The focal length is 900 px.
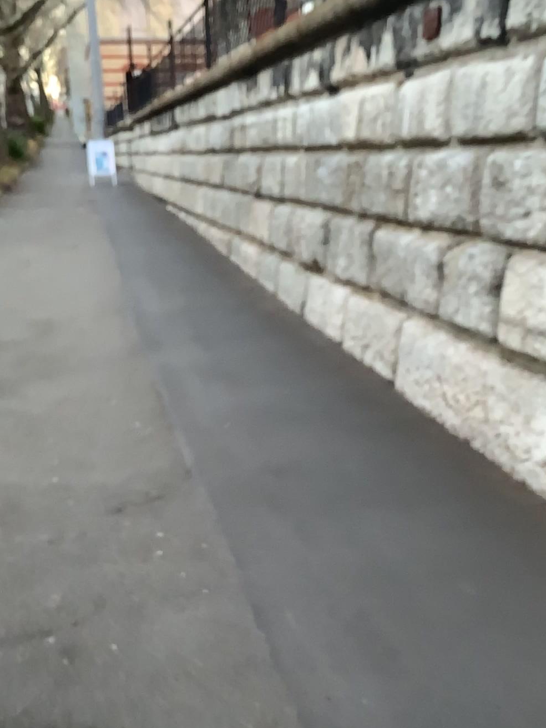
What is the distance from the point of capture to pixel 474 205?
442 cm

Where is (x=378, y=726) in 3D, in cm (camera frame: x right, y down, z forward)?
(26, 91, 223)

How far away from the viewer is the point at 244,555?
314 centimetres

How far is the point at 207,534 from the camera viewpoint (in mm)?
3303

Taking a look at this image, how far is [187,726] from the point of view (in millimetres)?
2258

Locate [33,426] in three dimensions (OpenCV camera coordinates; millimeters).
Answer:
(-1244, 322, 4629)

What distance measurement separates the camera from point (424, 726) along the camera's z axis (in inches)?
87.8

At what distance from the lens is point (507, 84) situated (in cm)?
413

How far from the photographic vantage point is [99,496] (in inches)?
145

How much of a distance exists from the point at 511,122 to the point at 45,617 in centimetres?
289

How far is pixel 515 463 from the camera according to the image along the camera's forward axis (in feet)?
12.7

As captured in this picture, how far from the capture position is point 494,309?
13.7 ft

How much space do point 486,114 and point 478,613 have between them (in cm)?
255

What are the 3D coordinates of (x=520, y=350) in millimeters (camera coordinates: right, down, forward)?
(1085, -56, 3951)

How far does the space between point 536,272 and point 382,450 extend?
1.05 meters

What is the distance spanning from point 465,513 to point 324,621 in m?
0.98
